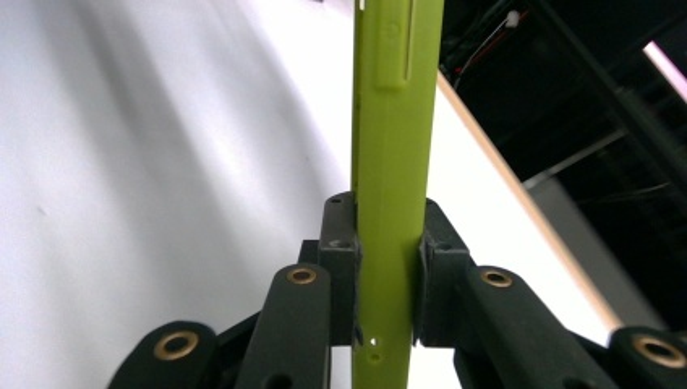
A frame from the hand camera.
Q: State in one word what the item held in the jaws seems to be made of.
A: plastic
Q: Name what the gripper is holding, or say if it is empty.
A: a long lime-green object
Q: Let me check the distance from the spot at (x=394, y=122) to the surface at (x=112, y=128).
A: about 13.0 cm
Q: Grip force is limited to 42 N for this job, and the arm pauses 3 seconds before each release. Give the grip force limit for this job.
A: 42 N
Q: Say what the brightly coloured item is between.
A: the two black gripper fingers
